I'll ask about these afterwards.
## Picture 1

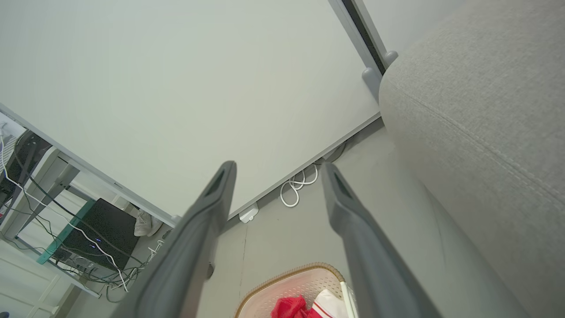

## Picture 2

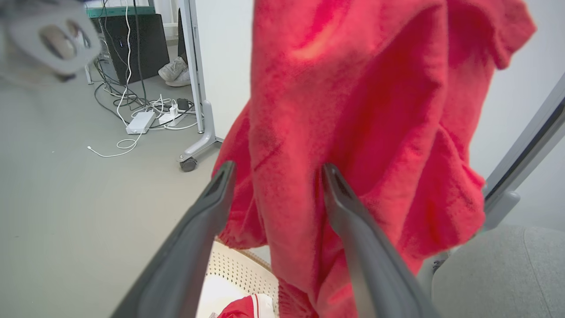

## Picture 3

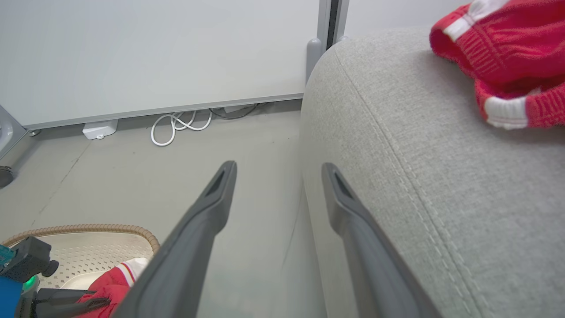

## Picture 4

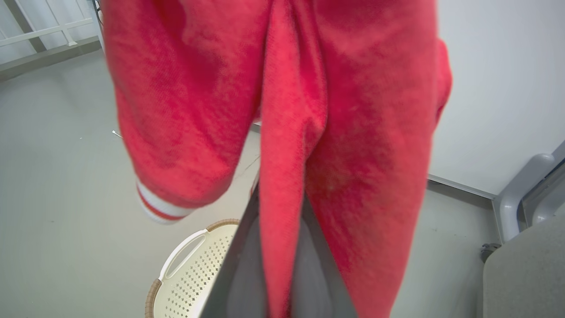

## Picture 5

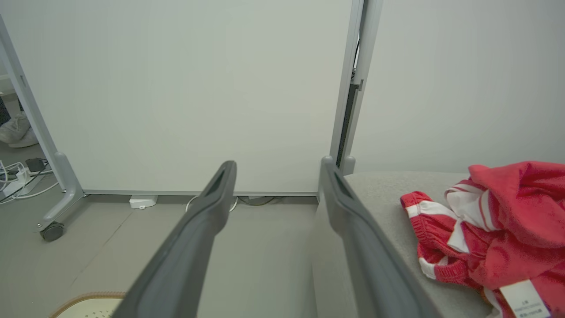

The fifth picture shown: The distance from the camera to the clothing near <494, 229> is 209 millimetres.
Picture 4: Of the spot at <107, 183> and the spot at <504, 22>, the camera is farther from the spot at <107, 183>.
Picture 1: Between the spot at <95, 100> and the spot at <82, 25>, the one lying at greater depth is the spot at <95, 100>.
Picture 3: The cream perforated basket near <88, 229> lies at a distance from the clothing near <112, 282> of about 92 millimetres.
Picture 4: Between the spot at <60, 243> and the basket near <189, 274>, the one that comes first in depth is the basket near <189, 274>.
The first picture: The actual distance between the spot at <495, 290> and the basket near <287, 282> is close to 391 millimetres.
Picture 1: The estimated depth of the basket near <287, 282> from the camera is 486 millimetres.
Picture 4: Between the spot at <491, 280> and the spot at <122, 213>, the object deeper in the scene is the spot at <122, 213>.
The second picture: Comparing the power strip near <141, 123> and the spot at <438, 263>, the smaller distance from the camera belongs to the spot at <438, 263>.
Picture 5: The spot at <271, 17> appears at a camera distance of 551 millimetres.
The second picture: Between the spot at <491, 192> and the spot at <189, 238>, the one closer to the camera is the spot at <189, 238>.
